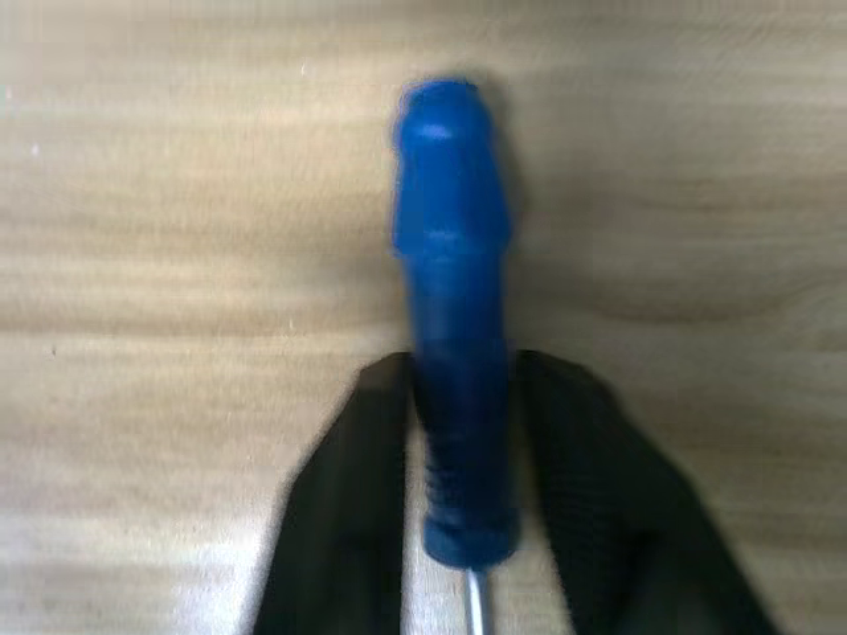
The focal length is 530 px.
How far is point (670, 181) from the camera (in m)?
0.102
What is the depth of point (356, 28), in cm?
10.2
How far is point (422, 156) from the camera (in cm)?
8.8
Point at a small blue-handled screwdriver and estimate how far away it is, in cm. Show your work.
Pixel: (453, 293)
Edges: (448, 79), (459, 566)
Span in the image = sqrt((459 - 448)^2 + (566 - 79)^2) = 487 px
Physical span: about 8.7 cm
Depth = focal length * physical span / span in the image = 530 * 8.7 / 487 = 9.5 cm
